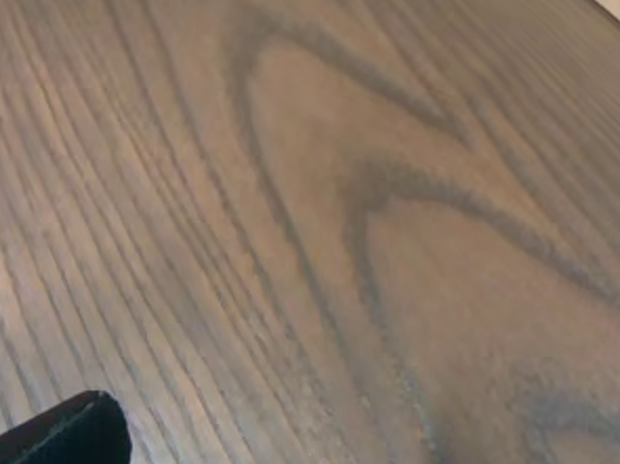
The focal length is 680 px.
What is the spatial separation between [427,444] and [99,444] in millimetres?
121

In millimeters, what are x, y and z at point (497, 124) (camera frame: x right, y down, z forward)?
(73, -42, 257)

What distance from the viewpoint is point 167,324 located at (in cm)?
22.7

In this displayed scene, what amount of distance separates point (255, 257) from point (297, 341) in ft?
0.11

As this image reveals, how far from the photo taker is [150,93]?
0.917 feet

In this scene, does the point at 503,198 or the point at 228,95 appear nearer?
the point at 503,198

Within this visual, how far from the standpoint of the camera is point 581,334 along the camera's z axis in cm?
20.9

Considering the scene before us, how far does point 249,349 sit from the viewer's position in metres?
0.22

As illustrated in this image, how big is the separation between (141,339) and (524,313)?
0.12m

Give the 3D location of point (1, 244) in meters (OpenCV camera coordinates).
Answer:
(-0.099, 0.003, 0.248)

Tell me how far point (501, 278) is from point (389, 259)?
3.8cm

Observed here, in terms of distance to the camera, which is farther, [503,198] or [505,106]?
[505,106]

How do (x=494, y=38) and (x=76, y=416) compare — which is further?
(x=494, y=38)

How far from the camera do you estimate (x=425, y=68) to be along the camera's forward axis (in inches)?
10.86

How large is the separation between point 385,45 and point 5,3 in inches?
6.40

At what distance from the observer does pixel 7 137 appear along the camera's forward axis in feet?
0.90

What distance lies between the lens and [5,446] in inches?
3.31

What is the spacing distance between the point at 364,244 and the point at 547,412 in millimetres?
81

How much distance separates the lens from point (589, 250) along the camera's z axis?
22.4cm

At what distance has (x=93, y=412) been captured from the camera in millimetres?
96

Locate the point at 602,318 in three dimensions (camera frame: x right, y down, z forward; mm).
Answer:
(95, 29, 211)

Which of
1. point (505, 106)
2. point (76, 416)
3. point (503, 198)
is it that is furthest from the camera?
point (505, 106)

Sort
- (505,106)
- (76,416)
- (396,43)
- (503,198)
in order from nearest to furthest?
(76,416) → (503,198) → (505,106) → (396,43)
